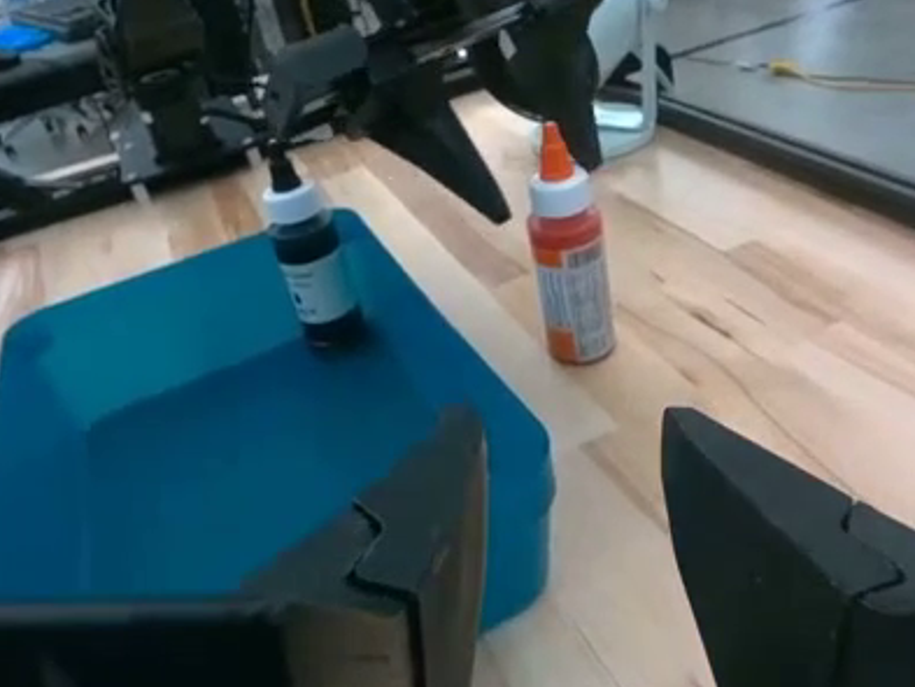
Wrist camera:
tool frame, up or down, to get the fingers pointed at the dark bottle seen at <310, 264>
down

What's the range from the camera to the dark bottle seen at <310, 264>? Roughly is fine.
40 cm

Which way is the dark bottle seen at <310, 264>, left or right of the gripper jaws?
left

